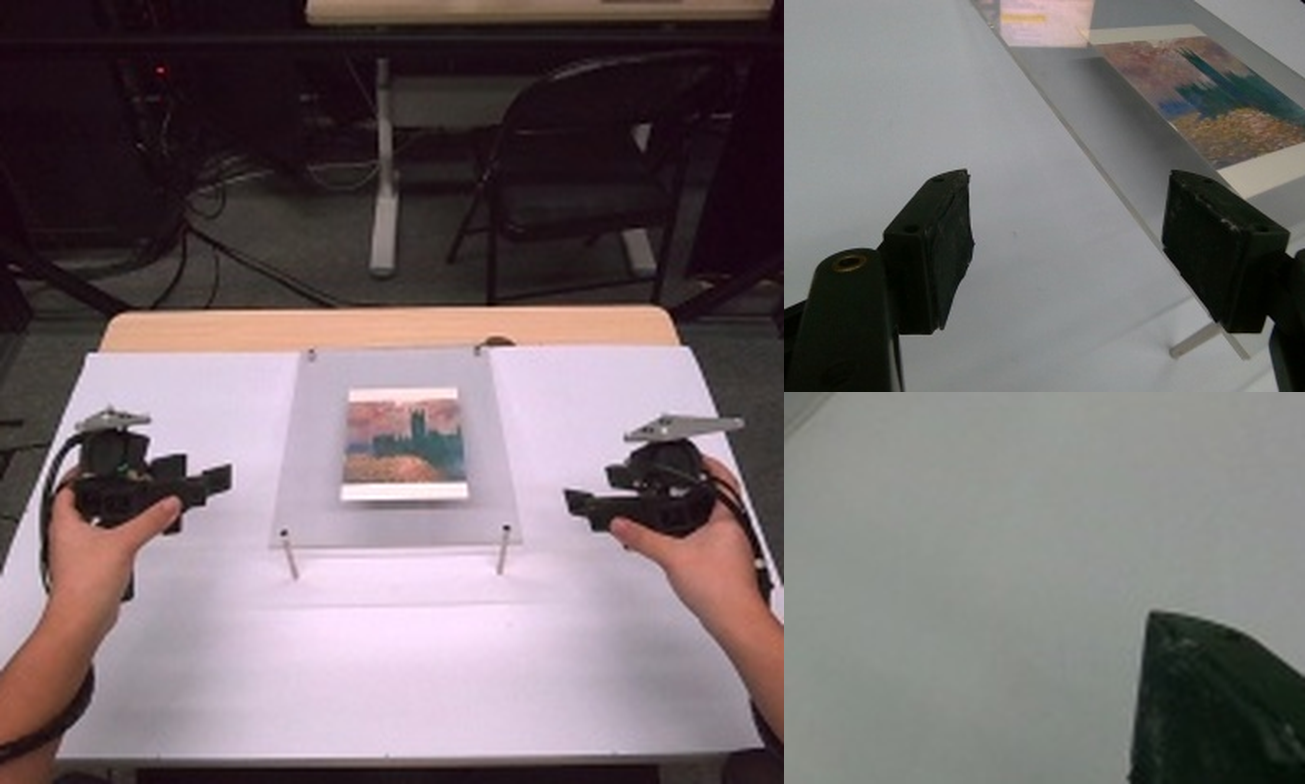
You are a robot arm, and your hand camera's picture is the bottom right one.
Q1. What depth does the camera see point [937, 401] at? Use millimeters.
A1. Looks like 245 mm.

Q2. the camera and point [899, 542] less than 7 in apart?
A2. No

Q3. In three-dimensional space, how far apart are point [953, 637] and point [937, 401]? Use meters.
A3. Estimated: 0.078 m.

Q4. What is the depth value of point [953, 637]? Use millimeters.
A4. Around 206 mm.

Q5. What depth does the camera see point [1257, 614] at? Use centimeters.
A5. Looks like 21.6 cm.

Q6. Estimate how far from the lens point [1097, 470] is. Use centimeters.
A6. The camera is 23.5 cm from point [1097, 470].

